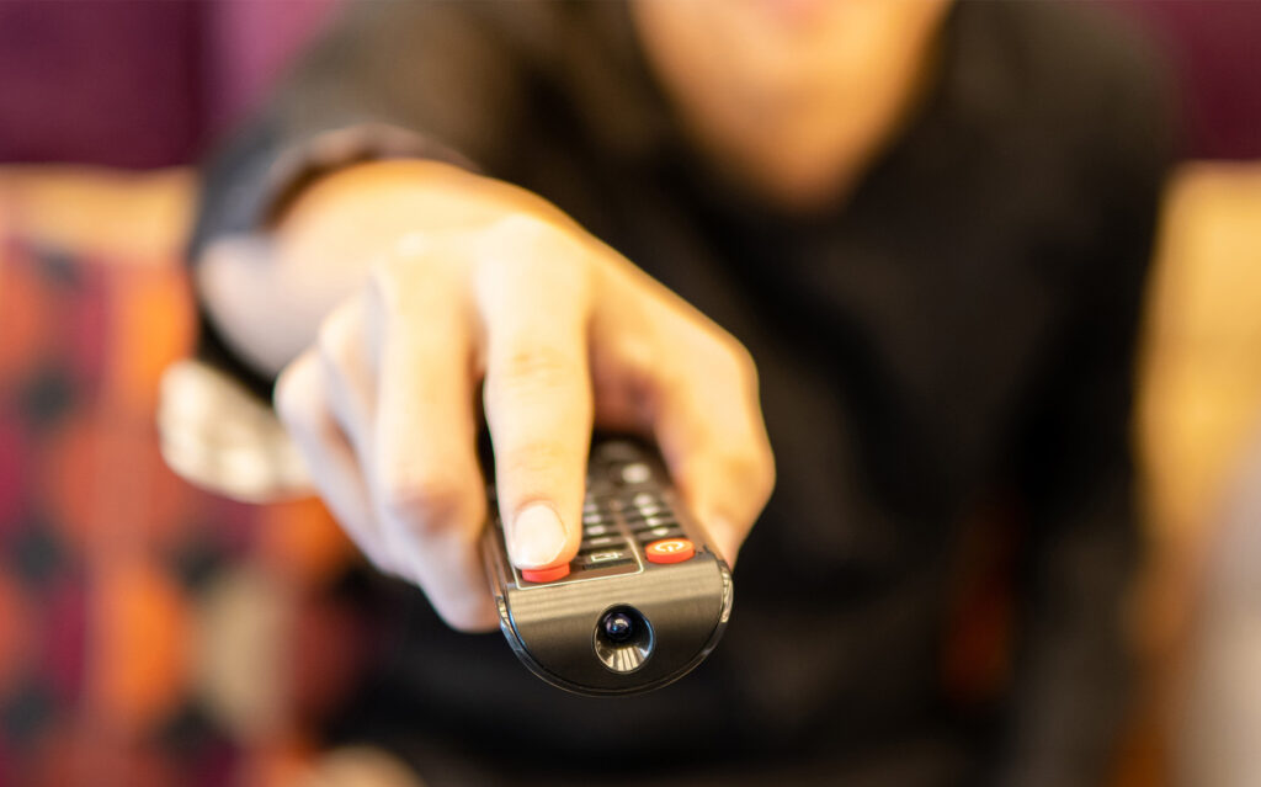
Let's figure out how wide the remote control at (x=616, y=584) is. 1.8 inches or so.
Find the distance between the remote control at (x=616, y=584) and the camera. About 11.9 inches.
